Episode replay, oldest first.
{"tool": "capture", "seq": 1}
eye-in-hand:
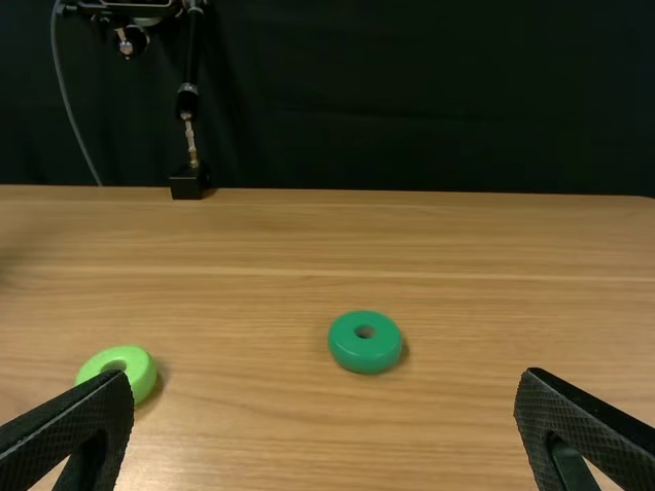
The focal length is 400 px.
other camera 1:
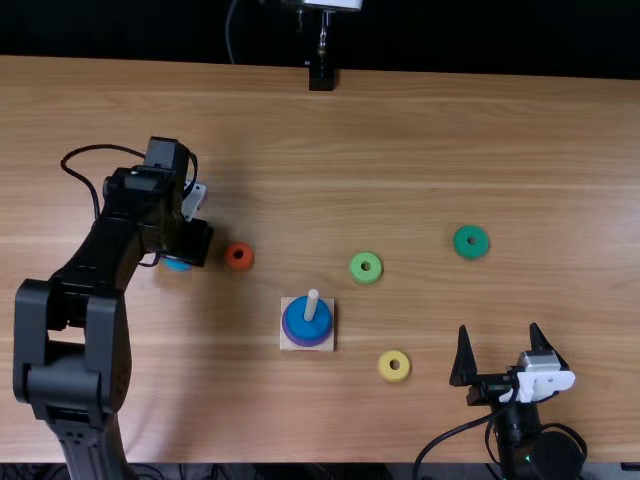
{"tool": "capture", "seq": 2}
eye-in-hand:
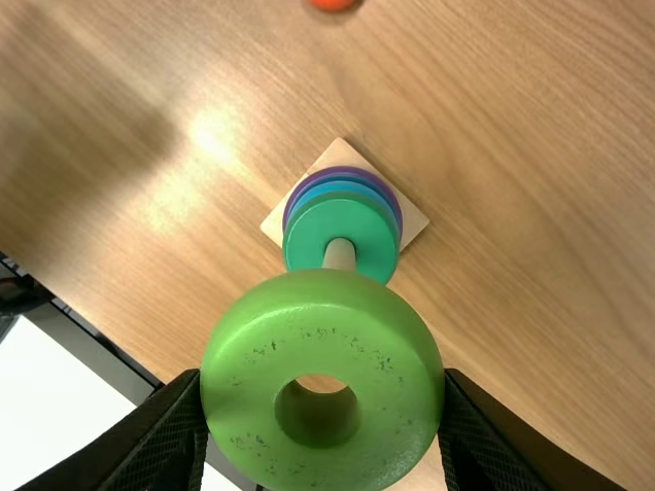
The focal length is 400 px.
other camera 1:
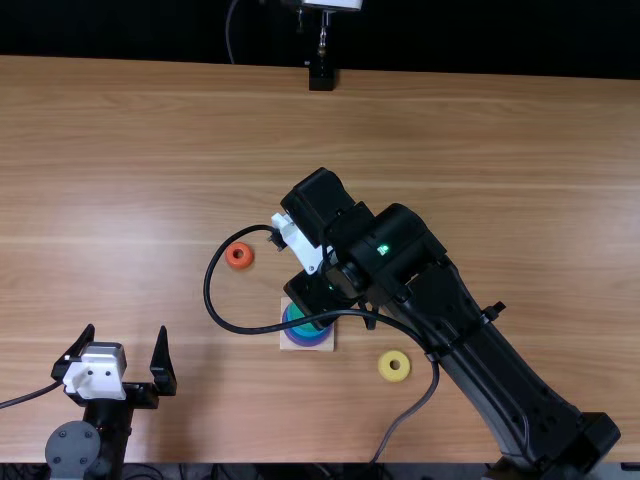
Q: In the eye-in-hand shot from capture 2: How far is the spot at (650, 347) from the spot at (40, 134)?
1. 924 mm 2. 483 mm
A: 2
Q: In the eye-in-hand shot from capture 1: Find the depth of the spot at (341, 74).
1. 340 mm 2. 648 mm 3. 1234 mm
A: 2
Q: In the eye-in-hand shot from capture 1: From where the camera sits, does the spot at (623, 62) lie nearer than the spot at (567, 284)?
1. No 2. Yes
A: 1
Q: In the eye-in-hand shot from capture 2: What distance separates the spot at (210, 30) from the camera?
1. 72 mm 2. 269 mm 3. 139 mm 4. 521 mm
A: 2
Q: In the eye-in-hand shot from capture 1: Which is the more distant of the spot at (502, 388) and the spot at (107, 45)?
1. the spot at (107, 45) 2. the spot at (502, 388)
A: 1
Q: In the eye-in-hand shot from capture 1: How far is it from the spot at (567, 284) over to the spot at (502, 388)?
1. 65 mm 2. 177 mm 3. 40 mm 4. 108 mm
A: 2
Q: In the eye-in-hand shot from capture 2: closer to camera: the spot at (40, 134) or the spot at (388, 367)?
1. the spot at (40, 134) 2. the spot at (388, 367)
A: 2
